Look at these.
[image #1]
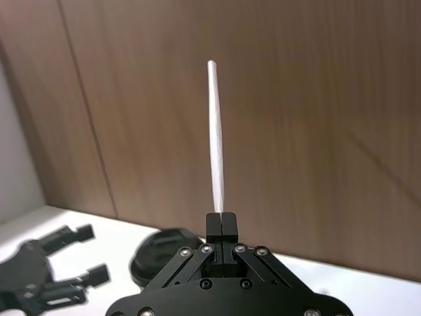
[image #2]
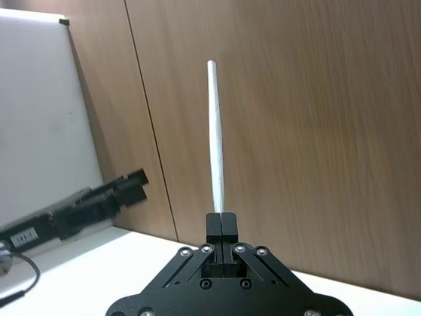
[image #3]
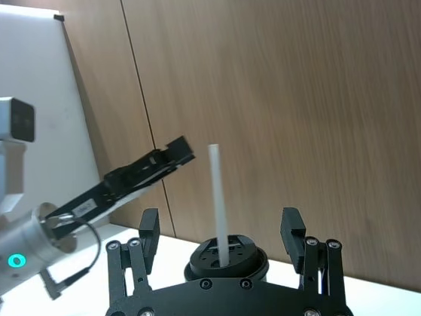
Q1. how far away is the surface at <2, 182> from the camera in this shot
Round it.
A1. 27 centimetres.

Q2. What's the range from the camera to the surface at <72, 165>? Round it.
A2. 81 centimetres.

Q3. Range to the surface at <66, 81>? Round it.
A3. 80 centimetres.

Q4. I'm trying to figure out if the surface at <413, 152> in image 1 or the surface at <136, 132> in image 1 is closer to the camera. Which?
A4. The surface at <413, 152> in image 1.

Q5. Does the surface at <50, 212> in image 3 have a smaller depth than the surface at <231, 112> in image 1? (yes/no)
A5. Yes.

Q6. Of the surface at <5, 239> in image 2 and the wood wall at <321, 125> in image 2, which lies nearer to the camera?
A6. The surface at <5, 239> in image 2.

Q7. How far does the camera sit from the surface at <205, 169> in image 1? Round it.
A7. 48 centimetres.

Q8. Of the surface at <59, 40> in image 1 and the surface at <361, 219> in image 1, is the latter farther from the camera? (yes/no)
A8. No.

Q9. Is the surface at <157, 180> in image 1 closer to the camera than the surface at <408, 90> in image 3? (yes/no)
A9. No.

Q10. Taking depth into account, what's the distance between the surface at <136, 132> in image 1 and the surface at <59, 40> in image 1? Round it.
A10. 23 centimetres.

